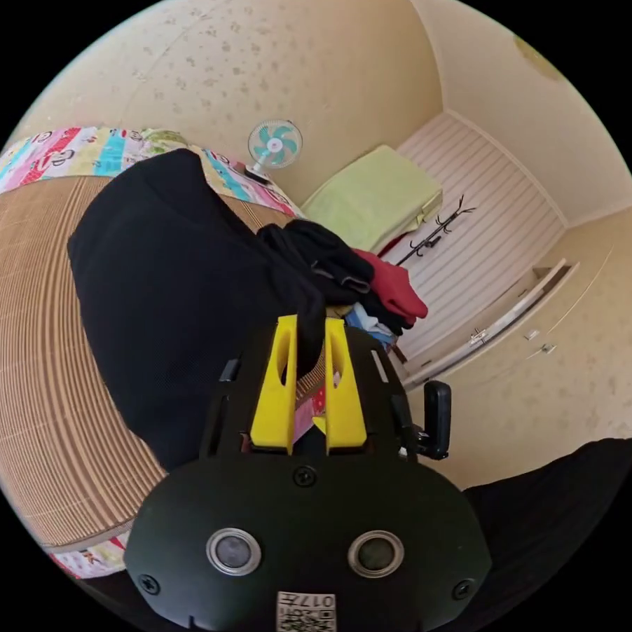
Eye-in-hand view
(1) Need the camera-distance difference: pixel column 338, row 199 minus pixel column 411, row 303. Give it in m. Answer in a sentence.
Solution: The camera's distance to pixel column 338, row 199 is greater than its distance to pixel column 411, row 303 by 1.56 metres.
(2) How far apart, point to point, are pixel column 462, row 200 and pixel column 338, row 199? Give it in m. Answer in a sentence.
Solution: The vector from pixel column 462, row 200 to pixel column 338, row 199 has a length of 1.75 metres.
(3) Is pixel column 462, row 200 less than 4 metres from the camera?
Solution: yes
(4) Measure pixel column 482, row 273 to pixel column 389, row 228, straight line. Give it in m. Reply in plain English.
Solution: Straight-line distance, pixel column 482, row 273 to pixel column 389, row 228: 1.44 metres.
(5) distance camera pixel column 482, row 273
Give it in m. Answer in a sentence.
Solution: Pixel column 482, row 273 is at a depth of 2.09 metres.
